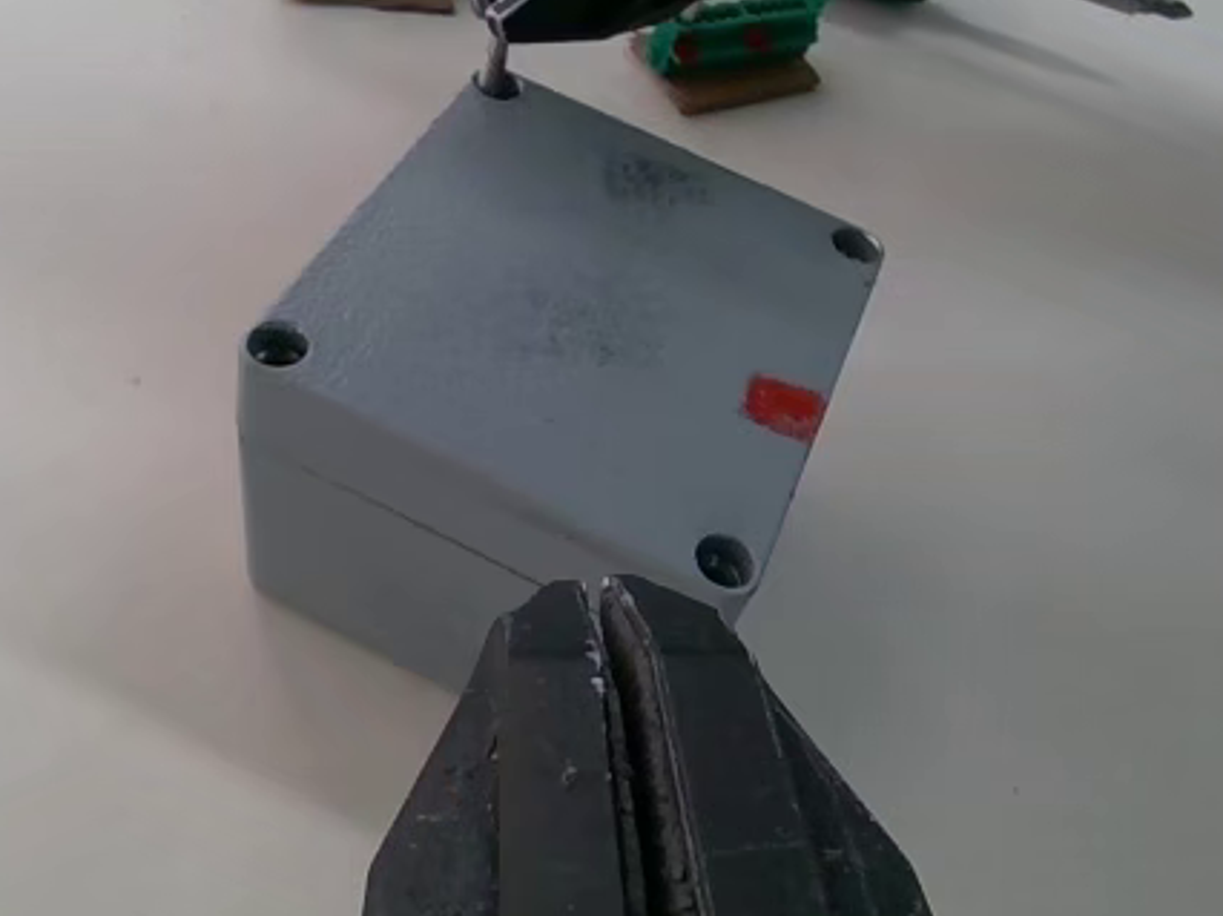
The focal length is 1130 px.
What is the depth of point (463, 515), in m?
0.13
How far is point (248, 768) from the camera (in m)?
0.15
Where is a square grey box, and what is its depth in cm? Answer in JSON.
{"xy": [552, 363], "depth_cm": 13.5}
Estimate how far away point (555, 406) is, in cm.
13.1
